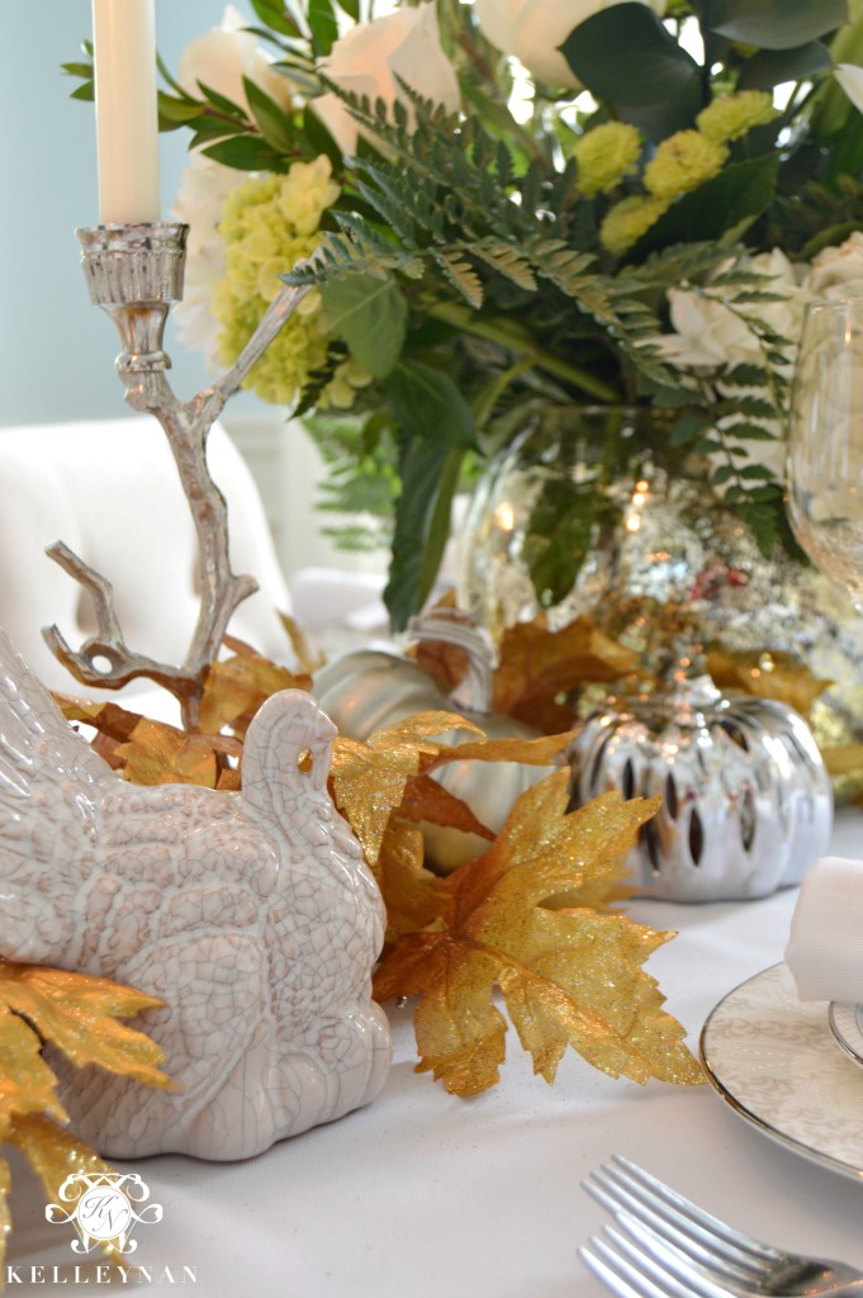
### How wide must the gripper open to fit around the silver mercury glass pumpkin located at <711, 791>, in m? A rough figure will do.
~0.10 m

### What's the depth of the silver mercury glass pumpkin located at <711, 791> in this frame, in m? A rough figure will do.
~0.75 m

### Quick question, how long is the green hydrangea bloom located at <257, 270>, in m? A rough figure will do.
~0.09 m

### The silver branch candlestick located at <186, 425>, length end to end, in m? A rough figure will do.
~0.17 m

